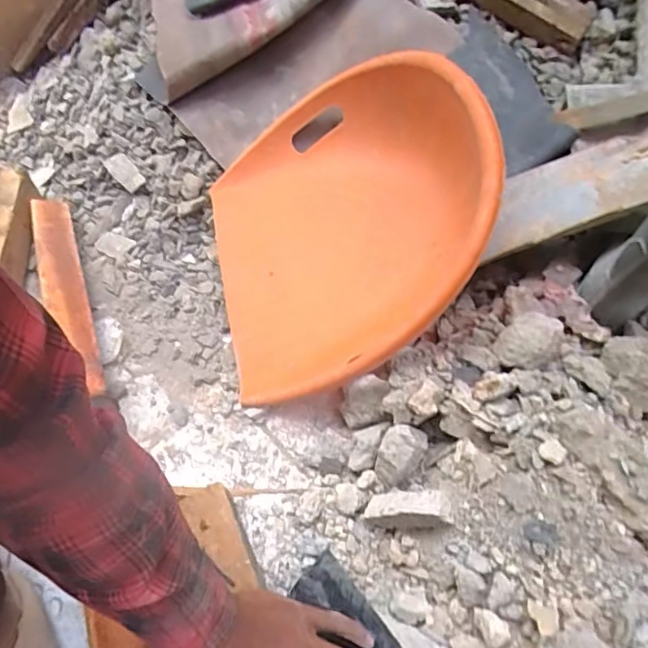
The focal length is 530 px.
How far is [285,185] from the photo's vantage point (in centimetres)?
80.5

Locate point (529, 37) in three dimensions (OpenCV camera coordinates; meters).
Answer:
(0.326, -0.455, 0.839)

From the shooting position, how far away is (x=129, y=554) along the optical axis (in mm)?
355

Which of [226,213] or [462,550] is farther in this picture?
[226,213]

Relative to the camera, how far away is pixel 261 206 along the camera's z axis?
80.8 centimetres

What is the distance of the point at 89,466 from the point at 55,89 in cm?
100.8

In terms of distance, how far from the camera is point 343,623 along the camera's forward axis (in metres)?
0.446

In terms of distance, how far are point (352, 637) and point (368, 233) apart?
478 mm

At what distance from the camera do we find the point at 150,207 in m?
0.876

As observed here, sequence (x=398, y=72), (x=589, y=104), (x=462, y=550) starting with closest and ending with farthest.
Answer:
(x=462, y=550) → (x=398, y=72) → (x=589, y=104)

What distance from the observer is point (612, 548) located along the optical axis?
0.438m

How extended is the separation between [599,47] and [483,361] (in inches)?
24.48

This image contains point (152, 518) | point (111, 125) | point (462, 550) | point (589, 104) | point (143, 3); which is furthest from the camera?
point (143, 3)

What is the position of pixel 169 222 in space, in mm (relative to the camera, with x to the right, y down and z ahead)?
(-249, -164, 856)

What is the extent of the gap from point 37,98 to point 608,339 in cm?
112.4

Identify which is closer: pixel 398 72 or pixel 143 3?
pixel 398 72

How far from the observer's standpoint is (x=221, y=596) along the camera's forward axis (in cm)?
42.1

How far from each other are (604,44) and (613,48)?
17 mm

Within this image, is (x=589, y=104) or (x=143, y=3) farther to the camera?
(x=143, y=3)

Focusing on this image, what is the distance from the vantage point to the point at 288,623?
433mm

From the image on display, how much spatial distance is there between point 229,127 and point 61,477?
0.686 meters

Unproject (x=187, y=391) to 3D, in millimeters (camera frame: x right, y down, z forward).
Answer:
(-174, 86, 677)

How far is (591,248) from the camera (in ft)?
2.422
